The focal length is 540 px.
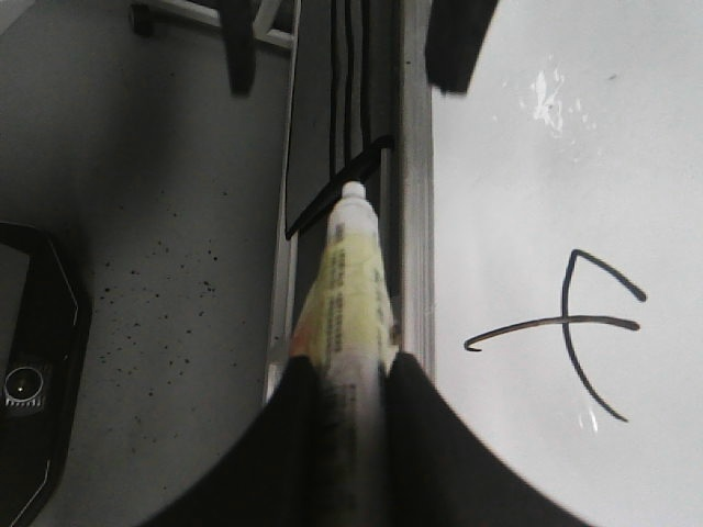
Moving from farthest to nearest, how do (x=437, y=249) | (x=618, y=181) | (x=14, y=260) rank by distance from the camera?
(x=14, y=260) > (x=437, y=249) > (x=618, y=181)

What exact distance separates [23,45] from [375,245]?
1.24 meters

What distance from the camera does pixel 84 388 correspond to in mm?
963

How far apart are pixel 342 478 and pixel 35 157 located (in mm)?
1154

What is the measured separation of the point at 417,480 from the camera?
7.4cm

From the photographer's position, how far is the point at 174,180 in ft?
3.76

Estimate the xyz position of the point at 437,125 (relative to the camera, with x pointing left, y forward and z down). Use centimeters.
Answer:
(-5.2, 34.0, -8.0)

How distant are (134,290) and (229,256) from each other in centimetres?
19.7

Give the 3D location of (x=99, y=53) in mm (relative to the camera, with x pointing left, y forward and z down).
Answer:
(549, 1161, -425)

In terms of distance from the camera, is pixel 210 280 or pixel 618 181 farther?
pixel 210 280

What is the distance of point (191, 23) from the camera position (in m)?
1.26

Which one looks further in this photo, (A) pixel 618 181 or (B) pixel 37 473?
(B) pixel 37 473

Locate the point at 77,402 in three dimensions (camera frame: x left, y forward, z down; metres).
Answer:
(0.489, 0.952, 0.264)

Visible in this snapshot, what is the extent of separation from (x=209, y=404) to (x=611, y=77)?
944 millimetres

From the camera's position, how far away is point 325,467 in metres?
0.09

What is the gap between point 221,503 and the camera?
6.5cm

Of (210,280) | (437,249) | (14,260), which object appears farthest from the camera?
(210,280)

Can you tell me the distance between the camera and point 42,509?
86.9 cm

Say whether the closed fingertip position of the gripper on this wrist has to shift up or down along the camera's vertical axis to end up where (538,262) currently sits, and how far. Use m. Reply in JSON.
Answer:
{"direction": "up", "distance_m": 0.026}

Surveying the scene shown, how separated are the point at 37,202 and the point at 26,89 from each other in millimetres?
240

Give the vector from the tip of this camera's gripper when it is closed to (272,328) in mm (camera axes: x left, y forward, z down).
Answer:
(108, 581, 68)

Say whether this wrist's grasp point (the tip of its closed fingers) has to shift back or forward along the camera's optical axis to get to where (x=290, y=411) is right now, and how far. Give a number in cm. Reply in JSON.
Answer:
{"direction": "back", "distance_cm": 2.8}

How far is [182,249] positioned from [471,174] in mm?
898

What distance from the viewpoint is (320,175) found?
60.6 cm

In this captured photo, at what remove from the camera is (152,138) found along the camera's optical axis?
115.2 centimetres

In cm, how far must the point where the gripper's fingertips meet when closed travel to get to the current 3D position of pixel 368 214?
5.7

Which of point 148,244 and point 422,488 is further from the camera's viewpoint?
point 148,244
